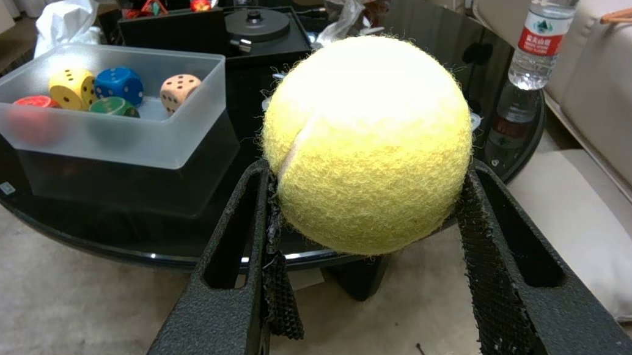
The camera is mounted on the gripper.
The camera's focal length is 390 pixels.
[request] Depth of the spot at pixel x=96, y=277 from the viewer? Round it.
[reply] It's about 87 centimetres away.
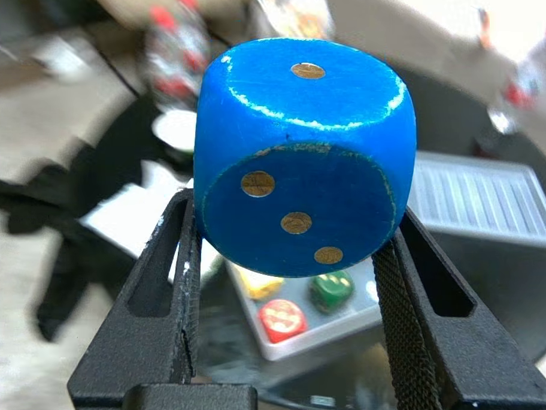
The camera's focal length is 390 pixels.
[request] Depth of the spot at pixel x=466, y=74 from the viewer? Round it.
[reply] It's about 125 centimetres away.
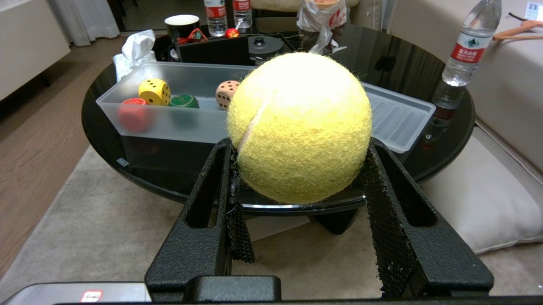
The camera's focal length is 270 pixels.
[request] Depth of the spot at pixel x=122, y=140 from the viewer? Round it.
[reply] It's about 51 centimetres away.
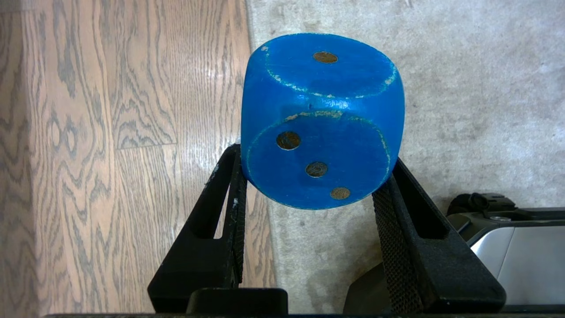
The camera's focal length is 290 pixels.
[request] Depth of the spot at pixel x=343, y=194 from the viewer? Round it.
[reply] It's about 11 centimetres away.
